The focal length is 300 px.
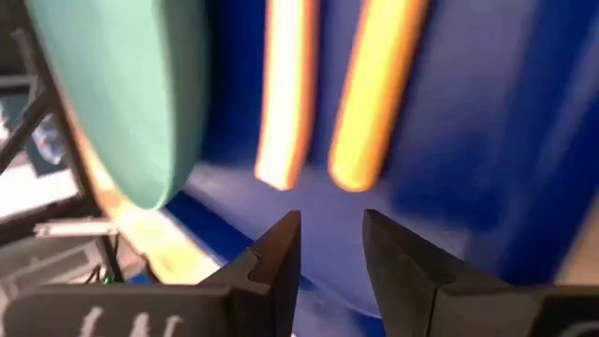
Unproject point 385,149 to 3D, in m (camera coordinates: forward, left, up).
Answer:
(0.101, -0.028, 0.007)

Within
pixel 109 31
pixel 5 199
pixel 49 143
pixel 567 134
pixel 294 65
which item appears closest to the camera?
pixel 567 134

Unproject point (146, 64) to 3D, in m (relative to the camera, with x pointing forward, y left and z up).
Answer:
(0.206, 0.107, 0.073)

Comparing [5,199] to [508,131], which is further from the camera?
[5,199]

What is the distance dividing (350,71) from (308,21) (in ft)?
0.074

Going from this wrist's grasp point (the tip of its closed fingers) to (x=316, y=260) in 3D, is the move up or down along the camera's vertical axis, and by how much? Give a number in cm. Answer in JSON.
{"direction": "down", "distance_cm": 2.6}

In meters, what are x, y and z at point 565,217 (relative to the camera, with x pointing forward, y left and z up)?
(0.069, -0.062, -0.011)

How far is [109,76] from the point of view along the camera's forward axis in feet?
0.812

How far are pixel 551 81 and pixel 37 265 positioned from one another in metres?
3.939

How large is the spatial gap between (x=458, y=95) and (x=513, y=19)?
20mm

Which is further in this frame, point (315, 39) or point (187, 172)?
point (187, 172)

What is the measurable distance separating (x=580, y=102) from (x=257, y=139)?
11.9cm

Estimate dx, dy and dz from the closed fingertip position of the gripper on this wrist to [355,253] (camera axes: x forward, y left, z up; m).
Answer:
(0.018, -0.012, -0.017)

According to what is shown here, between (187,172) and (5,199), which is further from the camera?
(5,199)

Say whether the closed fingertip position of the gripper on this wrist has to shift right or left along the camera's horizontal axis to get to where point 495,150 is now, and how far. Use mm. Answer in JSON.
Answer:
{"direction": "right", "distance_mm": 40}

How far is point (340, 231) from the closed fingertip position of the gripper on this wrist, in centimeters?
2.3

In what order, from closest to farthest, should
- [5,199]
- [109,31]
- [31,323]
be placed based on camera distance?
[31,323]
[109,31]
[5,199]

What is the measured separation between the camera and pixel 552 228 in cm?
7.2

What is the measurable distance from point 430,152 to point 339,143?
29mm

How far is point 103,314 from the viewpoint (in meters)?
0.035

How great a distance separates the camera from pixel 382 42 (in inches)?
3.20

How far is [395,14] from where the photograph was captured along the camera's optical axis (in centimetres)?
7.8

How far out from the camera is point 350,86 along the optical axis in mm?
93

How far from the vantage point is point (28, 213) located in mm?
527

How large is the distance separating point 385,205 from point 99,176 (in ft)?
1.730

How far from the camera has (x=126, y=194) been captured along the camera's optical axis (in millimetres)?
222

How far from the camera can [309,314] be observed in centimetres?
15.2
